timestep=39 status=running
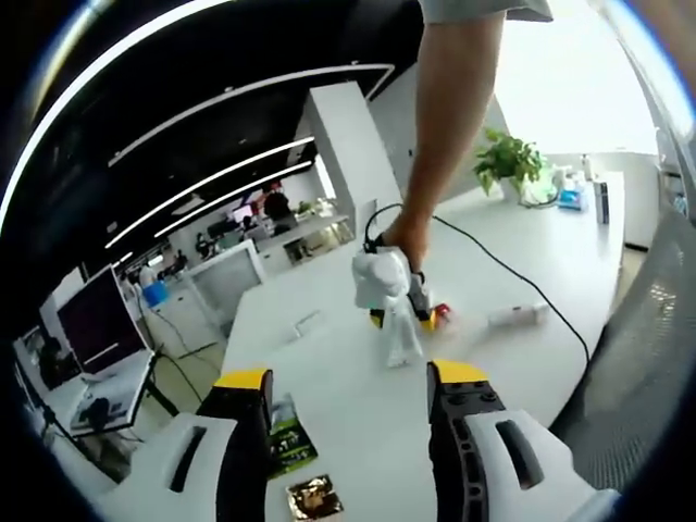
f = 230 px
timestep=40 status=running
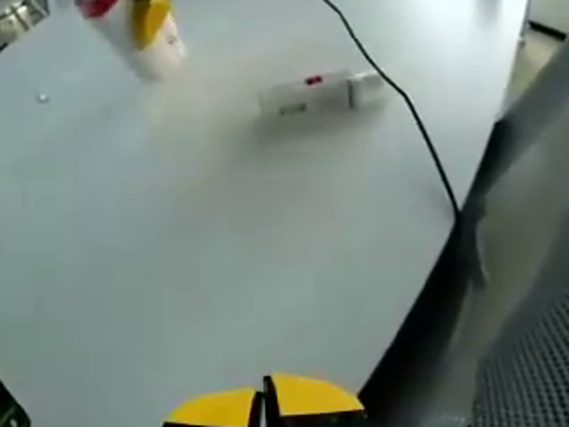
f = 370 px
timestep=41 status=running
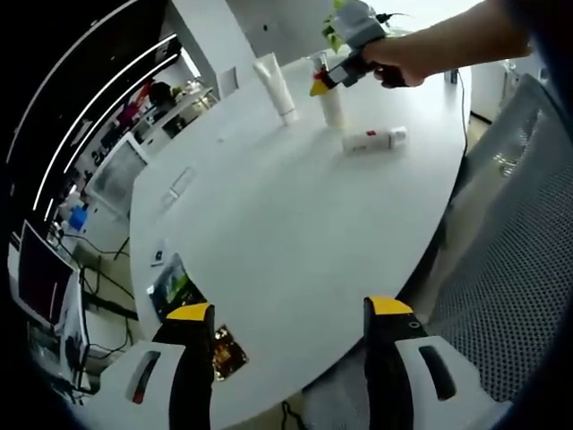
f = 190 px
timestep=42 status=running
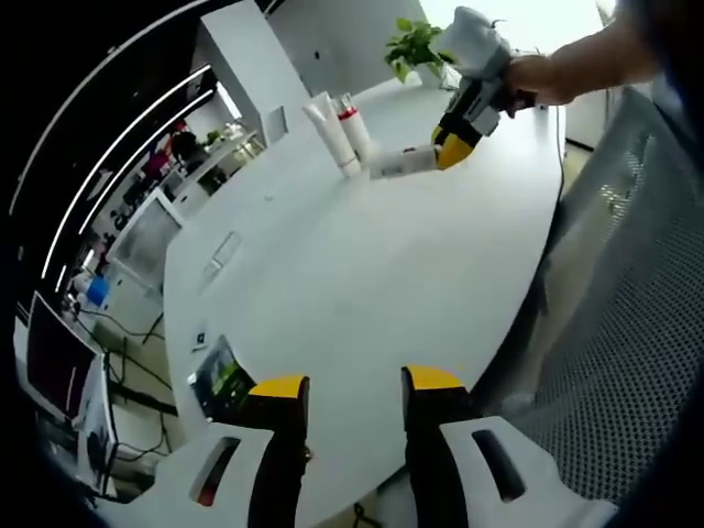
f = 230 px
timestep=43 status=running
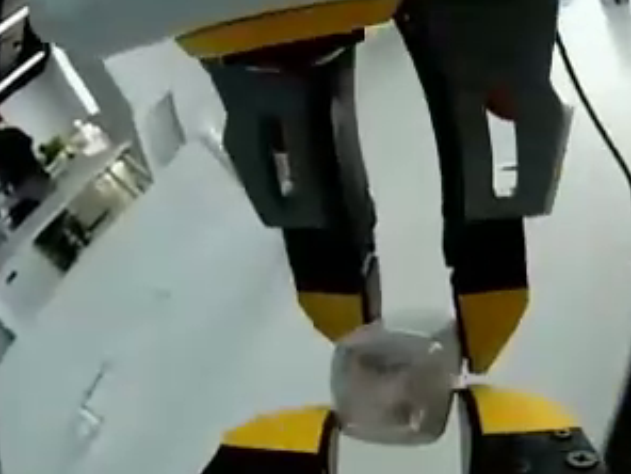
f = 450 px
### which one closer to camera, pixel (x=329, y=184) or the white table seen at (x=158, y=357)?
pixel (x=329, y=184)

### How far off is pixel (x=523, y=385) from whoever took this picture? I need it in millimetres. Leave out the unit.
255

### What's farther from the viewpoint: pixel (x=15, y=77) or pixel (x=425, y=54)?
pixel (x=15, y=77)

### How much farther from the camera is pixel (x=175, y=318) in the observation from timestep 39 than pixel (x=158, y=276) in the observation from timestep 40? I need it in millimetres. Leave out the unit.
1820

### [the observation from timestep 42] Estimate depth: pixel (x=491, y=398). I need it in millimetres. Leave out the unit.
156

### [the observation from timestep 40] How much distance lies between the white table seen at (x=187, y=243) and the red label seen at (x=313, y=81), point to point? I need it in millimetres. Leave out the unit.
176

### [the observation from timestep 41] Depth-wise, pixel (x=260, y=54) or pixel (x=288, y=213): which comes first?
pixel (x=288, y=213)

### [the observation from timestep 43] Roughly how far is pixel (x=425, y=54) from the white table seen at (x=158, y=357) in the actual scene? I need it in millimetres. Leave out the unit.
521

